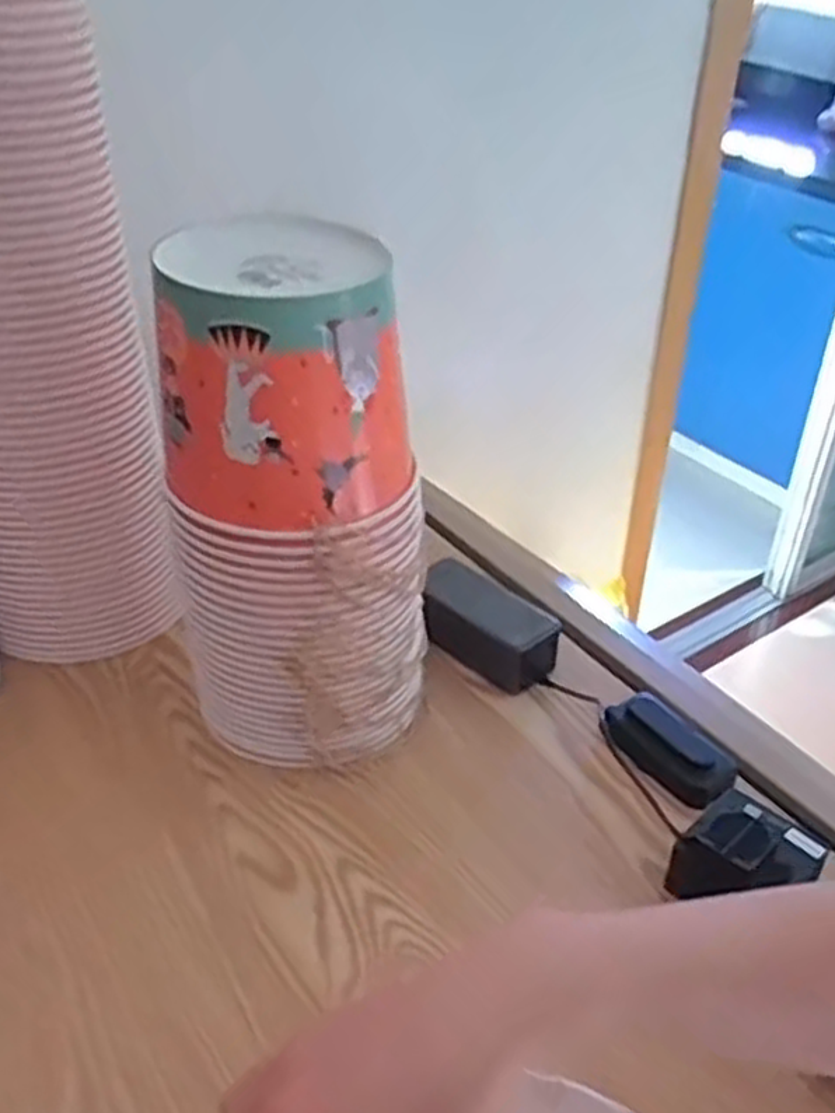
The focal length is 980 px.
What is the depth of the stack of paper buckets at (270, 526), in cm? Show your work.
Edge pixels: (259, 215), (329, 764)
Actual span: about 36.1 cm
Span in pixels = sqrt((329 - 259)^2 + (764 - 215)^2) = 553 px
Distance = focal length * actual span / span in pixels = 980 * 36.1 / 553 = 64.0 cm
